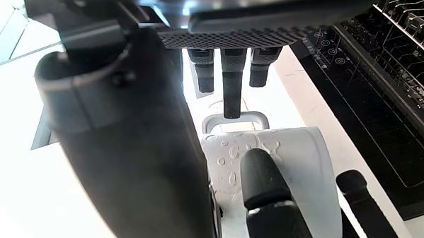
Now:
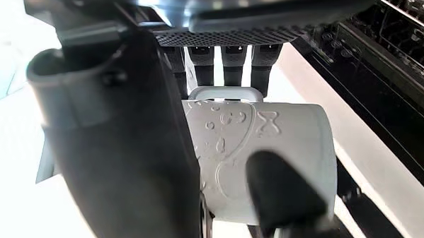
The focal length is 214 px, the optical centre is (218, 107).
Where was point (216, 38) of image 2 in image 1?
on the gripper
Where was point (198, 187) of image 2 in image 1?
on the gripper
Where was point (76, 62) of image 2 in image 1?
on the gripper
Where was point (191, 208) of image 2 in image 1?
on the gripper
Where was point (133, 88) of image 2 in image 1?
on the gripper
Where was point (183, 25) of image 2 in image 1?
on the gripper
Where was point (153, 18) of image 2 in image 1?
on the gripper
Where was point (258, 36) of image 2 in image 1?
on the gripper
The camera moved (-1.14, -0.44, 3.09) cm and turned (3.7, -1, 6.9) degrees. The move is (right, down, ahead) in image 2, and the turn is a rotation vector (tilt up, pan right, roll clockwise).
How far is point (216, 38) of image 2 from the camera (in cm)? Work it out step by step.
Match in image 1: it moves with the camera, so can't triangulate
Estimated depth ≈ 8.0 cm
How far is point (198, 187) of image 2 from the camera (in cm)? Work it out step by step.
Match in image 1: it moves with the camera, so can't triangulate
Estimated depth ≈ 6.6 cm
